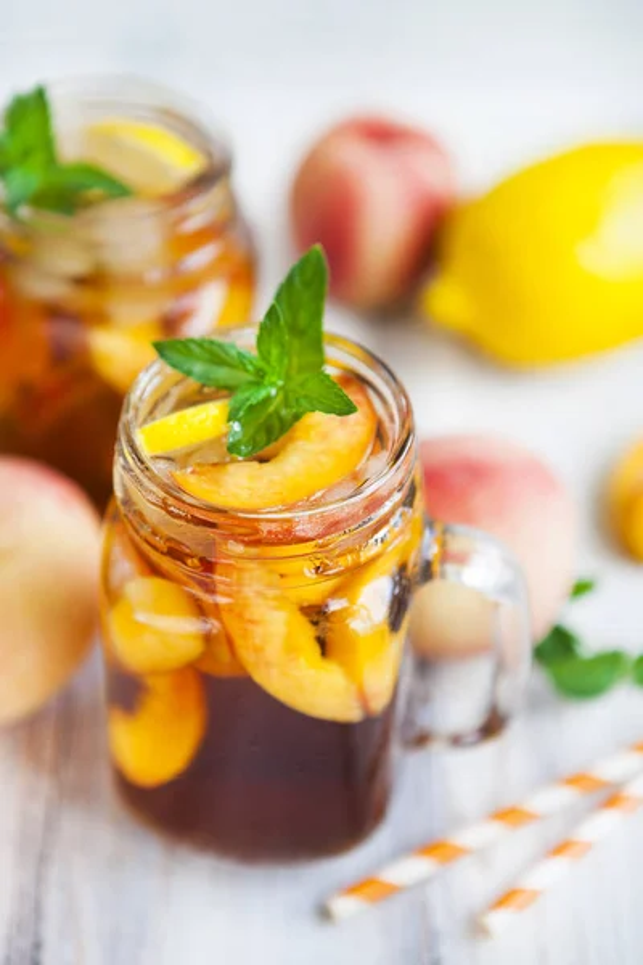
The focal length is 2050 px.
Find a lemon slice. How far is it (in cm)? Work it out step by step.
Location: (142, 155)
Edge pixels: (84, 135), (198, 172)
Apparent span = sqrt((198 - 84)**2 + (172 - 135)**2) = 120 px
Physical span ~ 3.6 cm
Distance = focal length * physical span / apparent span = 2050 * 3.6 / 120 = 61.5 cm
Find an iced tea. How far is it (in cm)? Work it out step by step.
Location: (262, 620)
Edge pixels: (238, 856), (339, 340)
Apparent span = sqrt((339 - 238)**2 + (856 - 340)**2) = 526 px
Physical span ~ 13.0 cm
Distance = focal length * physical span / apparent span = 2050 * 13.0 / 526 = 50.7 cm
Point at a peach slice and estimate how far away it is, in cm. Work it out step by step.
Location: (293, 462)
Edge pixels: (204, 500), (376, 422)
Apparent span = sqrt((376 - 204)**2 + (500 - 422)**2) = 189 px
Physical span ~ 4.5 cm
Distance = focal length * physical span / apparent span = 2050 * 4.5 / 189 = 48.8 cm
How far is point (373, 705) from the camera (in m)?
0.52
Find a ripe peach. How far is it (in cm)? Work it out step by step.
Location: (507, 517)
Edge pixels: (478, 648), (505, 441)
Apparent span = sqrt((505 - 478)**2 + (648 - 441)**2) = 209 px
Physical span ~ 5.9 cm
Distance = focal length * physical span / apparent span = 2050 * 5.9 / 209 = 57.9 cm
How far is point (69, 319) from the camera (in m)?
0.60
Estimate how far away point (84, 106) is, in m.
0.64
